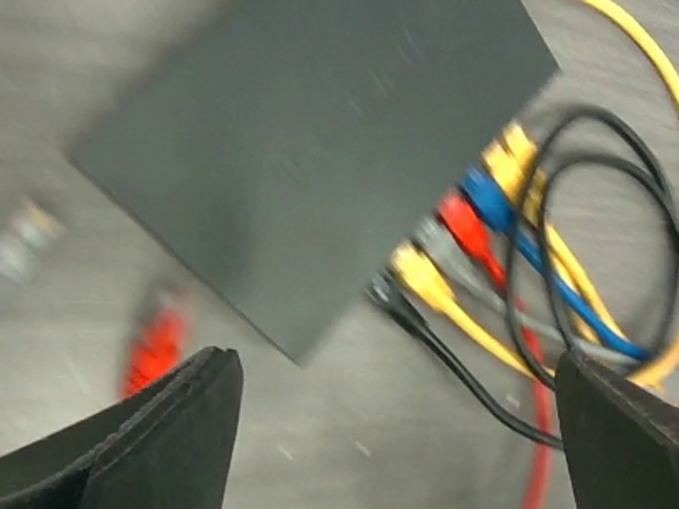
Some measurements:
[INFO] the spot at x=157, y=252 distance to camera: 0.231 meters
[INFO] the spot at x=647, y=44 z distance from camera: 0.310 meters
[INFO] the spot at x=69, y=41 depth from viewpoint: 0.213 meters
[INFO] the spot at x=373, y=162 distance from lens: 0.233 meters
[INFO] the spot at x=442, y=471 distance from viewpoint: 0.294 meters
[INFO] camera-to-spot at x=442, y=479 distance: 0.294 meters
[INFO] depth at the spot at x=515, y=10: 0.249 meters
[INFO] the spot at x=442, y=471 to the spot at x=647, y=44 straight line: 0.226 meters
